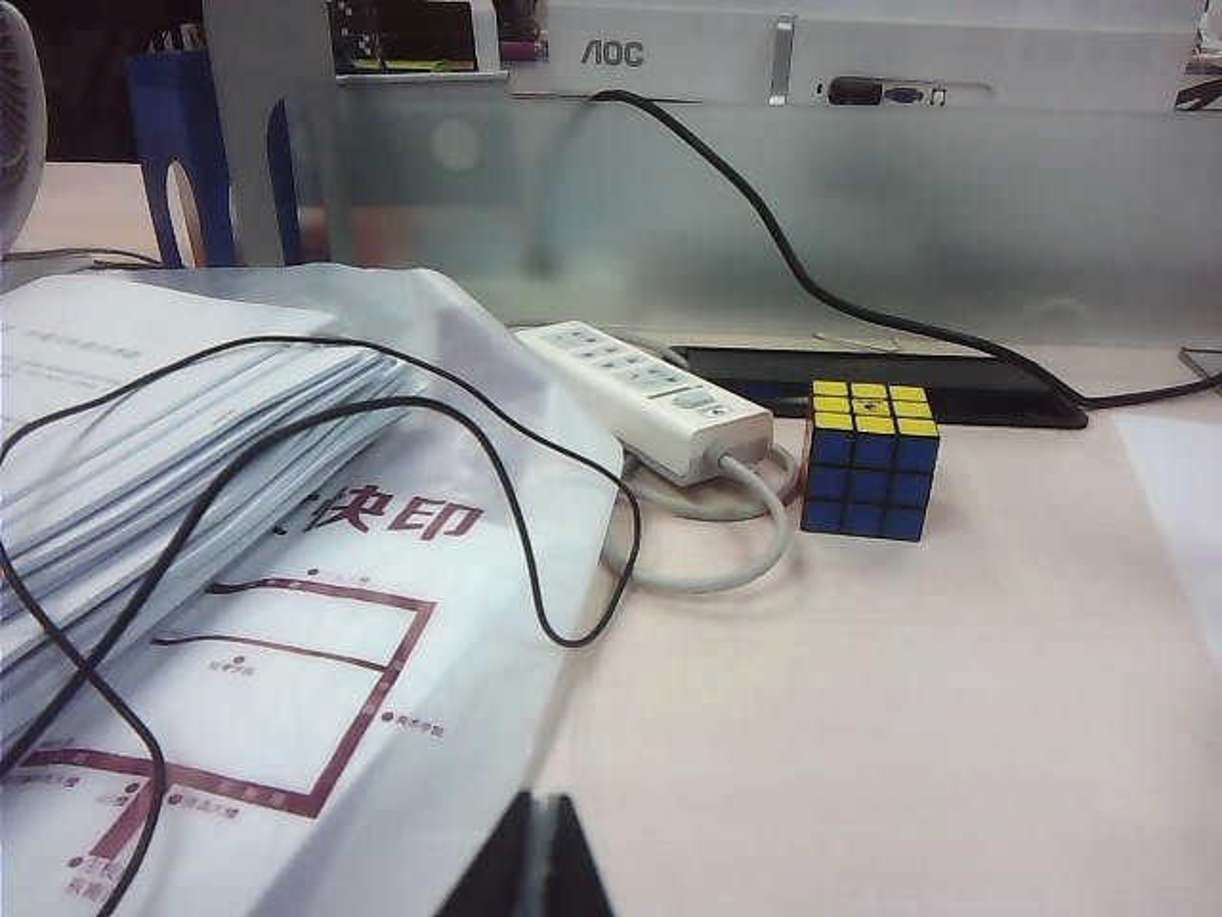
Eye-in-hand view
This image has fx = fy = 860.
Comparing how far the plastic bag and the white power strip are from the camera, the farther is the white power strip.
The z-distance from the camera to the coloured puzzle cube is 40.5 centimeters.
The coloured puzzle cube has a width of 5.7 centimeters.
